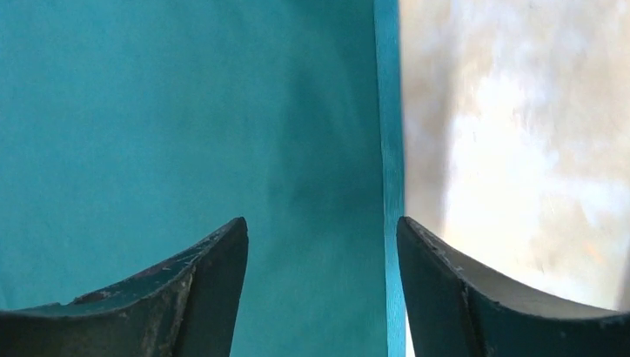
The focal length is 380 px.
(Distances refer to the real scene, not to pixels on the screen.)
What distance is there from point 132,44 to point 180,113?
3.6 cm

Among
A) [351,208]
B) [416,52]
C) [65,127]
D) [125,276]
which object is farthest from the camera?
[125,276]

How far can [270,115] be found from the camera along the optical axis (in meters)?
0.165

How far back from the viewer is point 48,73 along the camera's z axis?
18.2cm

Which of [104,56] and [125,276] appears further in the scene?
[125,276]

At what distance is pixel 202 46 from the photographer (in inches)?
6.36

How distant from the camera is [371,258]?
0.575 feet

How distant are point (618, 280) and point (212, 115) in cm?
19.0

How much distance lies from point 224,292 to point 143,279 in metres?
0.033

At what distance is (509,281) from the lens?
0.273 feet

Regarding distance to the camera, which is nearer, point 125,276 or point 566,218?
point 566,218

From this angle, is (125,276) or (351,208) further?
(125,276)

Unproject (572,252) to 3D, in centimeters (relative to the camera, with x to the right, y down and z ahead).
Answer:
(10.9, 3.2, 15.4)

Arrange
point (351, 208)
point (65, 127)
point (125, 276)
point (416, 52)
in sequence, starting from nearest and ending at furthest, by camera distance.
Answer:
1. point (416, 52)
2. point (351, 208)
3. point (65, 127)
4. point (125, 276)

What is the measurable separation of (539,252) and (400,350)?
8.3 cm

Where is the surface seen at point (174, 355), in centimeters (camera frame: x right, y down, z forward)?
(-2.9, 3.6, 7.9)

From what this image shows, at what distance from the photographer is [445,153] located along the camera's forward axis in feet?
0.502

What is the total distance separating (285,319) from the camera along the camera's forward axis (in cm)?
19.7

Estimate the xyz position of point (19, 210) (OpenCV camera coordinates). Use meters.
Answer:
(-0.163, 0.018, 0.214)

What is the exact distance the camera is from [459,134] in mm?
149

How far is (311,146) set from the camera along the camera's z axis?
165 millimetres

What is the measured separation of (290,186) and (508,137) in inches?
3.73

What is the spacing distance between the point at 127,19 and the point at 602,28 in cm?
18.8
